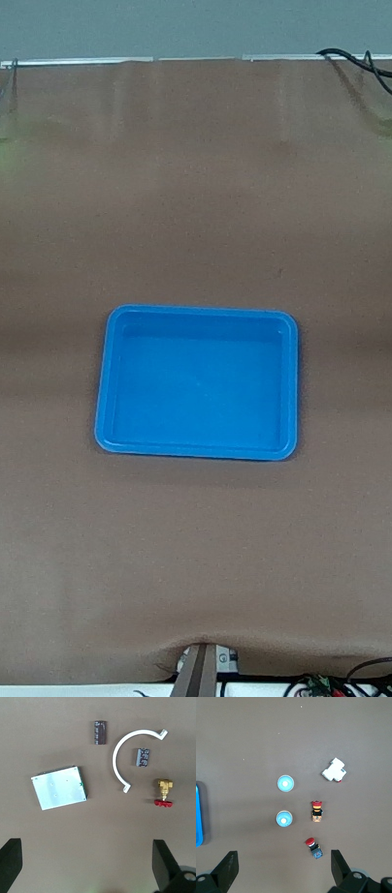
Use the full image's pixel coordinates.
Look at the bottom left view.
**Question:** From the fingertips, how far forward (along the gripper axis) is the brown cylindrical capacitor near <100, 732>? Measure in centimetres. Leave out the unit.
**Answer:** 42.6

